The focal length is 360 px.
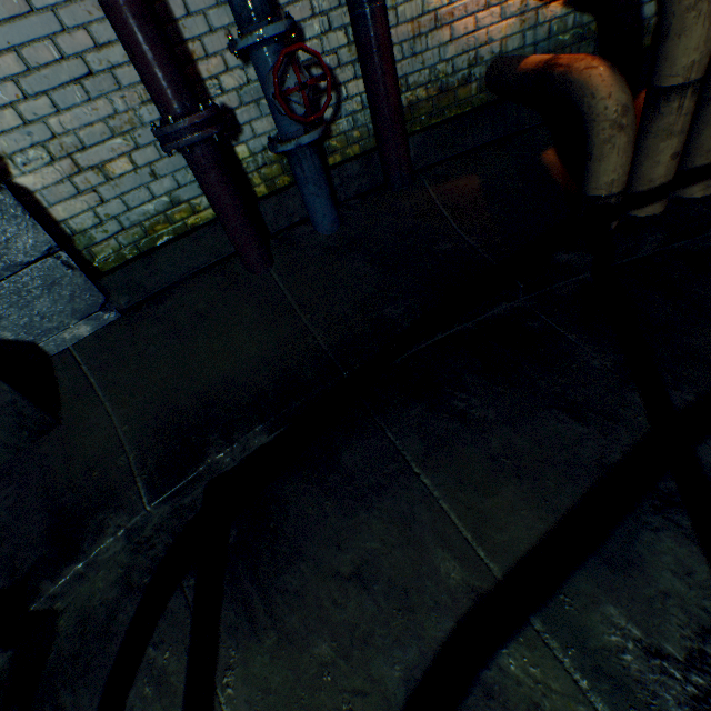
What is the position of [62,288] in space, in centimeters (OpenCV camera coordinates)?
(-174, -40, 212)

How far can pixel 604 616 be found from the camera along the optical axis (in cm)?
102

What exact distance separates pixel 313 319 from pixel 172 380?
93 cm

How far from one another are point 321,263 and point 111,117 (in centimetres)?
145

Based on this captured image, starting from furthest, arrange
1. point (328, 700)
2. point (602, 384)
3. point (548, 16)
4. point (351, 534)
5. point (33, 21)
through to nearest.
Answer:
point (548, 16)
point (33, 21)
point (602, 384)
point (351, 534)
point (328, 700)

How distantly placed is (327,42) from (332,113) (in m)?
0.38

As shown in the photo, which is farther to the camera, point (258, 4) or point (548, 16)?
point (548, 16)

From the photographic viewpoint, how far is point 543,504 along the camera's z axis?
1275mm

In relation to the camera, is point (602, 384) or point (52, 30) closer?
point (602, 384)

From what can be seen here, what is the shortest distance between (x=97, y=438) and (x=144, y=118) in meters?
1.89

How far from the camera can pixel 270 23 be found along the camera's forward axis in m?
1.81

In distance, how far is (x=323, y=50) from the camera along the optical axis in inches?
90.1

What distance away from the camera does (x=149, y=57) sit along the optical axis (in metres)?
1.71

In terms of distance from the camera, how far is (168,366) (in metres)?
2.21

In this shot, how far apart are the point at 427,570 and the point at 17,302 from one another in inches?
99.8

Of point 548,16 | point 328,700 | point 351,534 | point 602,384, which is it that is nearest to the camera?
point 328,700

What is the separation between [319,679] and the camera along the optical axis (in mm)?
1102

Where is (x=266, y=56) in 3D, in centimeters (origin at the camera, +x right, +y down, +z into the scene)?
(-49, -163, 193)

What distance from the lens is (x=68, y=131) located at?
1986 millimetres

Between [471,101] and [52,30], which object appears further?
[471,101]

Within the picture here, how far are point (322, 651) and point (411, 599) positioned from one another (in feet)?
1.08

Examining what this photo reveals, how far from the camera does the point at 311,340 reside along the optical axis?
2146 millimetres

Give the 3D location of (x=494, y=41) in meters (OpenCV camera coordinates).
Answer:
(0.98, -2.21, 2.50)
